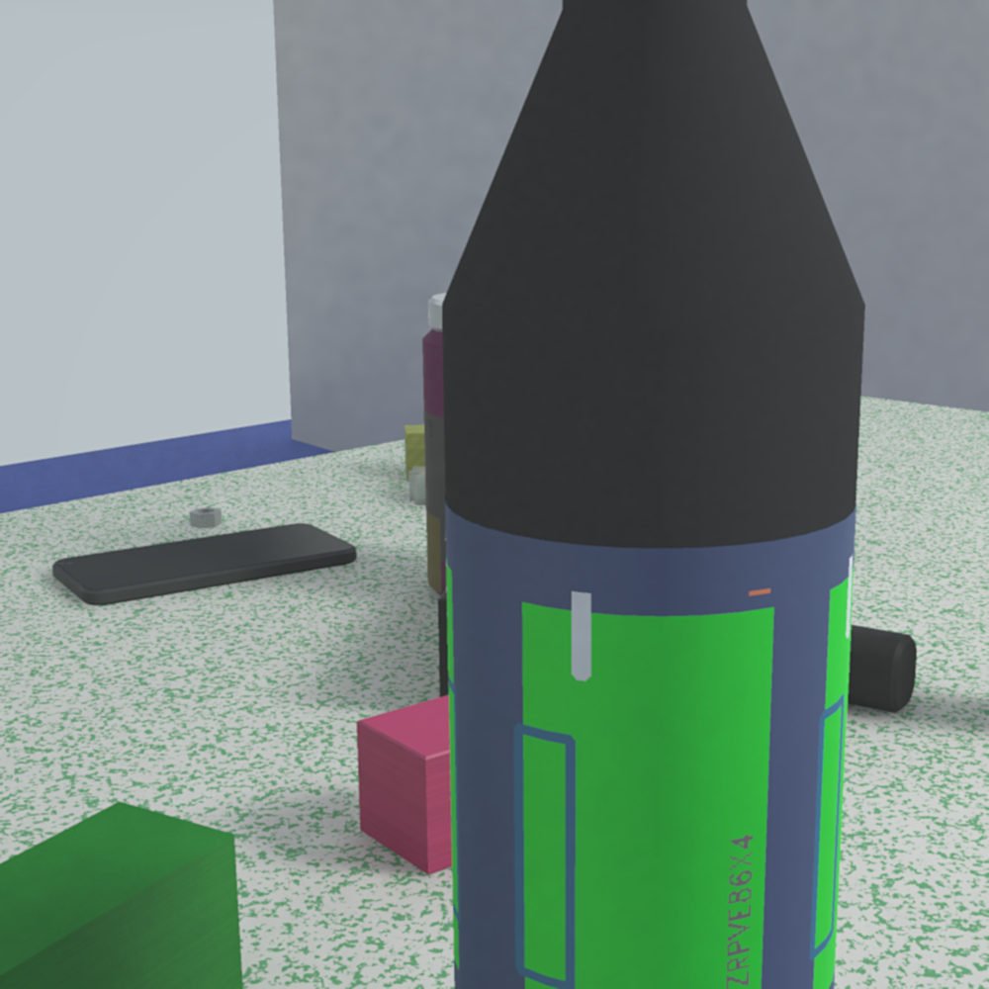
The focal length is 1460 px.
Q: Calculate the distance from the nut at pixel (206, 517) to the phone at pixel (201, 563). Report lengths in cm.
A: 10.7 centimetres.
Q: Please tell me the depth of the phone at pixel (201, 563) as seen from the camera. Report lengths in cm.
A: 75.6 centimetres.
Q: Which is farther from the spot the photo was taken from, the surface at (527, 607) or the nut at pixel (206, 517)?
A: The nut at pixel (206, 517).
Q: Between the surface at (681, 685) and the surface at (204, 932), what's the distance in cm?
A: 17.7 centimetres.
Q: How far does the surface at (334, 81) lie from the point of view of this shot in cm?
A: 518.6 centimetres.
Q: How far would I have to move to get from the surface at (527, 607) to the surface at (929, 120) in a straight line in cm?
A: 325.4 centimetres.
